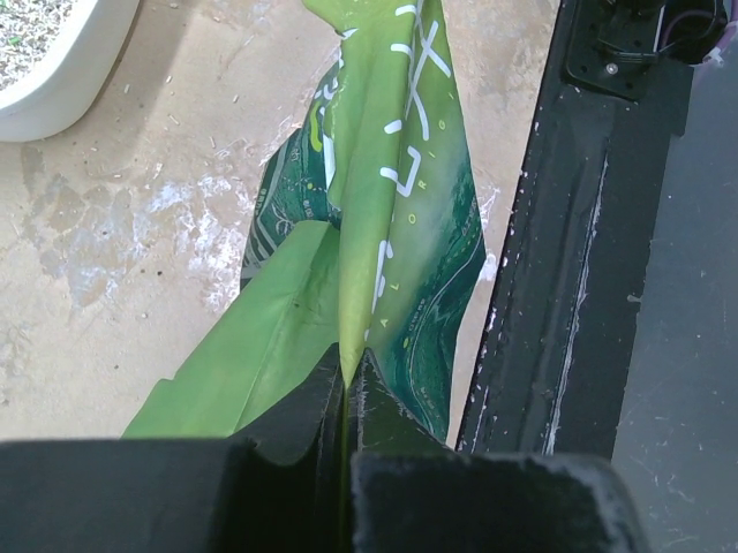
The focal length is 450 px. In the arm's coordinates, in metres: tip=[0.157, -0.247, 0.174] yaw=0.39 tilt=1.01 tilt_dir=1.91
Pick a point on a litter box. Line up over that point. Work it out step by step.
Litter box: at (54, 95)
Spot straight below the gripper: (338, 356)
Error right in the image ≈ -0.163 m
Error up in the image ≈ 0.142 m
Image right, in the arm's axes = (cos(yaw), sin(yaw)) = (cos(0.39), sin(0.39)) = (0.925, 0.380)
Image up, in the arm's axes = (-sin(yaw), cos(yaw)) = (-0.380, 0.925)
Move = error right * image right + error up * image up = -0.163 * (0.925, 0.380) + 0.142 * (-0.380, 0.925) = (-0.205, 0.069) m
New position = tip + move = (0.157, -0.247) + (-0.205, 0.069) = (-0.048, -0.178) m
Length of the move = sqrt((-0.205)^2 + 0.069^2) = 0.216 m
Lined up to begin with (within 0.02 m)? 0.216 >= 0.02, so no
